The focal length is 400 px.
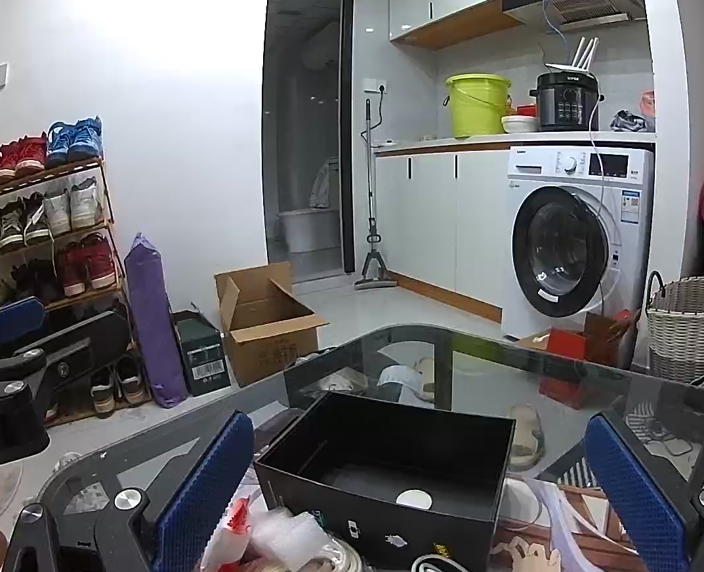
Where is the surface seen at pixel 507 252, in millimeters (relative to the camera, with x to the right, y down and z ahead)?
(682, -154, 1686)

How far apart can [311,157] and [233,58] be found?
1.066 m

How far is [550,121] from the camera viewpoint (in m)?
1.339

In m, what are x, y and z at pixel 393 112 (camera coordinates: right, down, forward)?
(0.244, -1.146, 2.480)

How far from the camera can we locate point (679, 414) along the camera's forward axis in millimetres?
375

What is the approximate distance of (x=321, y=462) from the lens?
34.1 centimetres

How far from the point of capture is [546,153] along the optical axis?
51.49 inches

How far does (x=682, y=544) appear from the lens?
0.149ft

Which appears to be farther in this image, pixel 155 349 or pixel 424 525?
pixel 155 349

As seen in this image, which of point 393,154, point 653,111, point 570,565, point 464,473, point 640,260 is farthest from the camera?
point 393,154

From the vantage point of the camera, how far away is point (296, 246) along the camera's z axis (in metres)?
2.556

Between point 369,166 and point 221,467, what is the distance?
8.316 ft

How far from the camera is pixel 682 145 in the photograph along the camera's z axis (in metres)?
0.870

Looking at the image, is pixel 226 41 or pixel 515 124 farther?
pixel 515 124

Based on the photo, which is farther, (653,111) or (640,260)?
(653,111)

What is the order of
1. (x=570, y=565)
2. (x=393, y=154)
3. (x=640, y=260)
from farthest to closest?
(x=393, y=154)
(x=640, y=260)
(x=570, y=565)

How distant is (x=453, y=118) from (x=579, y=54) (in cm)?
70.2

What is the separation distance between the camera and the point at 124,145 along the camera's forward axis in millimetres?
1299

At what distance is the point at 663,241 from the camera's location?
990 millimetres

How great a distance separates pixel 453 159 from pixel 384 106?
837mm

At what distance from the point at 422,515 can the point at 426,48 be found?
9.595 ft

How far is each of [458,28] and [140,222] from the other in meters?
2.033

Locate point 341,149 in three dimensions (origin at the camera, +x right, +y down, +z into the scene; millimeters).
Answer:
(-84, -852, 2439)
